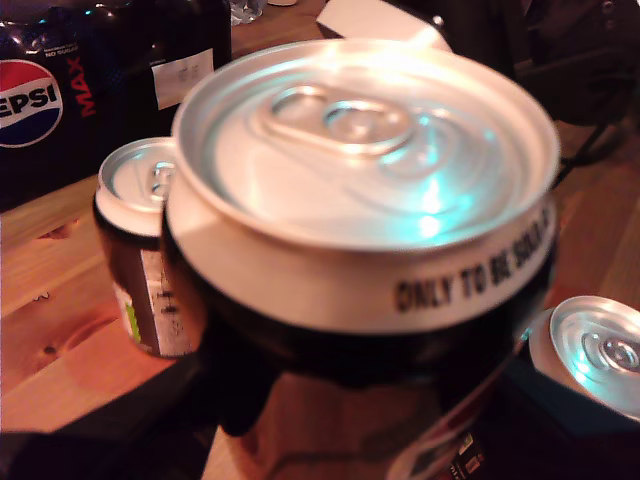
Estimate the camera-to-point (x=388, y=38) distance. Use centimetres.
18.7 cm
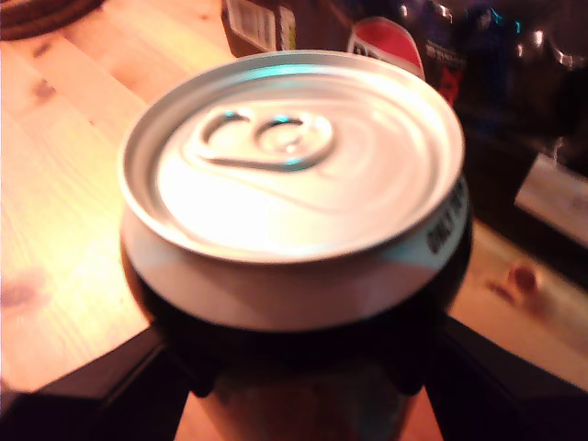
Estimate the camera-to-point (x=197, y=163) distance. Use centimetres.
7.9 cm
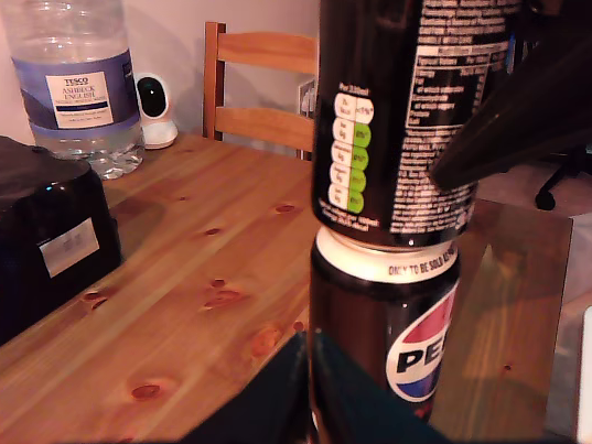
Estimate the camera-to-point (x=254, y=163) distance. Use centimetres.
80.2 cm
